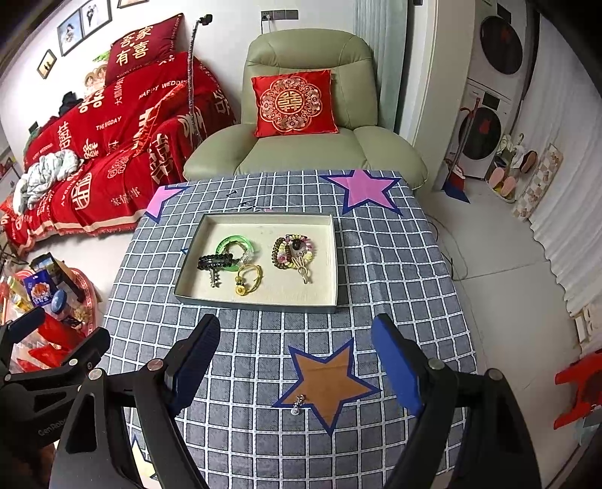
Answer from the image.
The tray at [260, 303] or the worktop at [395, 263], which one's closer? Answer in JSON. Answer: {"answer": "tray"}
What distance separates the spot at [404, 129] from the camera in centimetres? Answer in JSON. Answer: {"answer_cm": 113.8}
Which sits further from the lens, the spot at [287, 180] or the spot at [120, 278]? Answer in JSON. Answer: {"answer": "spot at [287, 180]"}
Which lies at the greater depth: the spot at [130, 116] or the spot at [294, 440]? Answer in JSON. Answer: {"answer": "spot at [130, 116]"}
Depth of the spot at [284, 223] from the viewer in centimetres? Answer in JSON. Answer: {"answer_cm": 51.2}
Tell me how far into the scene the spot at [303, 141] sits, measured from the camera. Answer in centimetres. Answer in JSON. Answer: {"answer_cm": 95.2}
